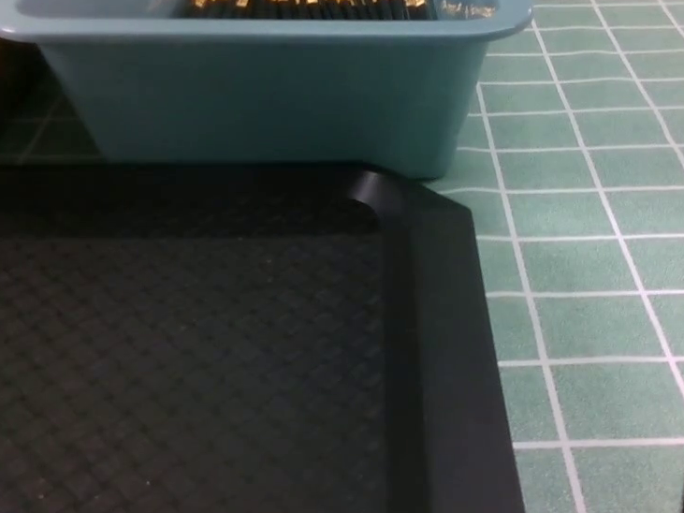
the blue box @ (273,101) depth = 37cm.
deeper object, the point at (555,71) vs the point at (611,397) = The point at (555,71).
est. distance the point at (555,71) to the blue box @ (273,101) = 19cm.
